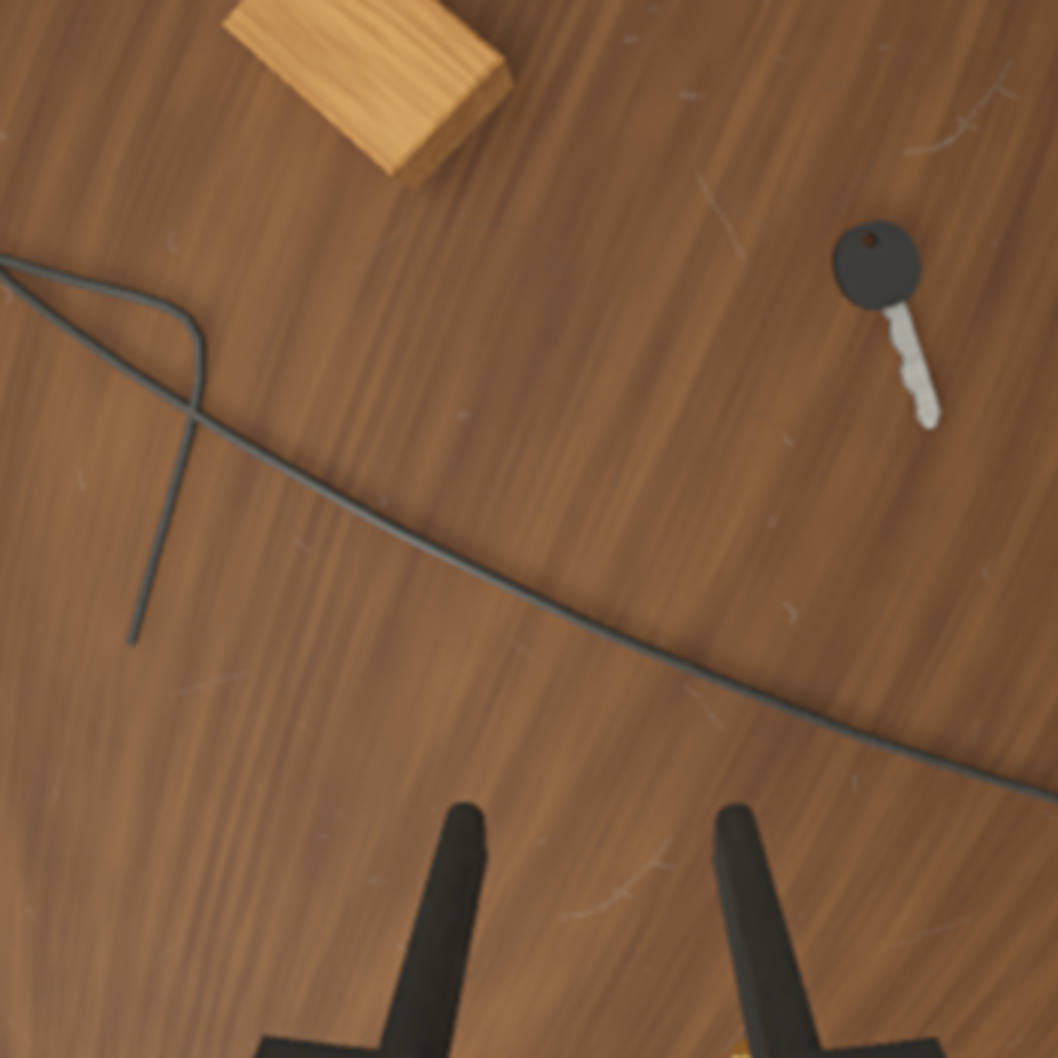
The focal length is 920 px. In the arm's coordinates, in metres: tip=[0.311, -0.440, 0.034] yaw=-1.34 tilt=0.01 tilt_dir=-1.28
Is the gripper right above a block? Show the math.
Block: pixel (372, 49)
Spot straight below the gripper: (597, 634)
Error right in the picture ≈ -0.049 m
Error up in the picture ≈ 0.137 m
Picture right, in the arm's axes = (cos(yaw), sin(yaw)) = (cos(-1.34), sin(-1.34)) = (0.229, -0.973)
Picture up, in the arm's axes = (-sin(yaw), cos(yaw)) = (0.973, 0.229)
Move = error right * picture right + error up * picture up = -0.049 * (0.229, -0.973) + 0.137 * (0.973, 0.229) = (0.122, 0.079) m
Target = tip + move = (0.311, -0.440) + (0.122, 0.079) = (0.433, -0.361) m
Distance to move = sqrt(0.122^2 + 0.079^2) = 0.145 m
Lined up (within 0.02 m)? 0.145 >= 0.02, so no
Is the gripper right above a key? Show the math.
Key: pixel (887, 290)
Spot straight below the gripper: (597, 634)
Error right in the picture ≈ 0.069 m
Error up in the picture ≈ 0.087 m
Picture right, in the arm's axes = (cos(yaw), sin(yaw)) = (cos(-1.34), sin(-1.34)) = (0.229, -0.973)
Picture up, in the arm's axes = (-sin(yaw), cos(yaw)) = (0.973, 0.229)
Move = error right * picture right + error up * picture up = 0.069 * (0.229, -0.973) + 0.087 * (0.973, 0.229) = (0.100, -0.047) m
Target = tip + move = (0.311, -0.440) + (0.100, -0.047) = (0.411, -0.487) m
Distance to move = sqrt(0.100^2 + (-0.047)^2) = 0.110 m
Lined up (within 0.02 m)? 0.110 >= 0.02, so no
